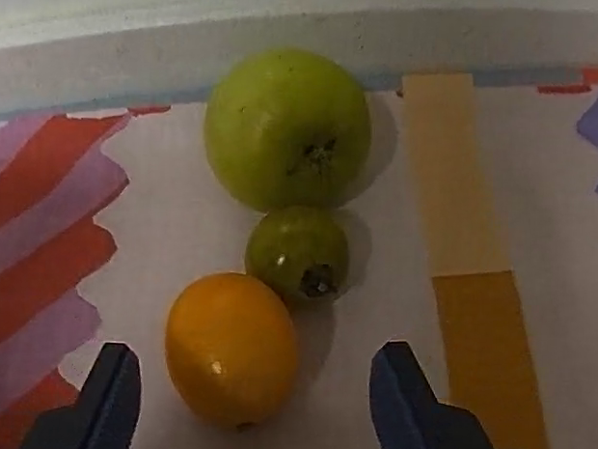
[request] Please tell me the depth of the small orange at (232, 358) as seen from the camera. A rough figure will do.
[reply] about 13 centimeters
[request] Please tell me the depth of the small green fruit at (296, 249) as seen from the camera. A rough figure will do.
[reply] about 15 centimeters
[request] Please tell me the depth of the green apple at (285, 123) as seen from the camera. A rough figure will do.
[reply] about 16 centimeters
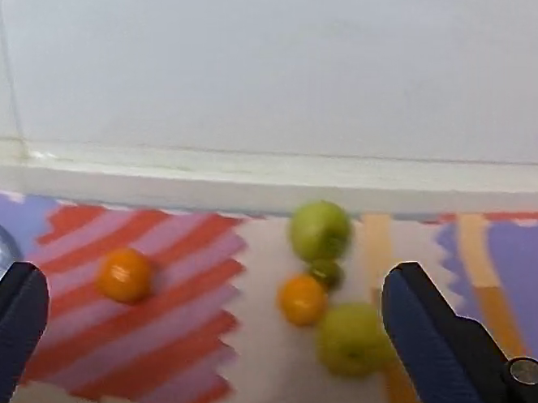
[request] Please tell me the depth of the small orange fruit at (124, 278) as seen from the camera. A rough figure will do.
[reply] about 33 centimeters
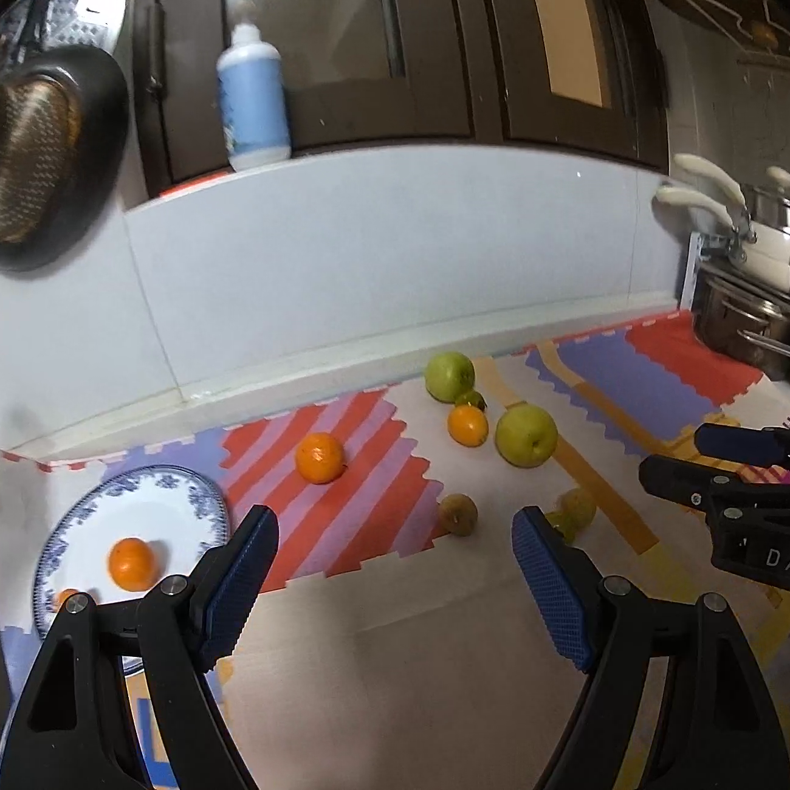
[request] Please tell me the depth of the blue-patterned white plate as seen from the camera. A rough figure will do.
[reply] about 28 centimeters
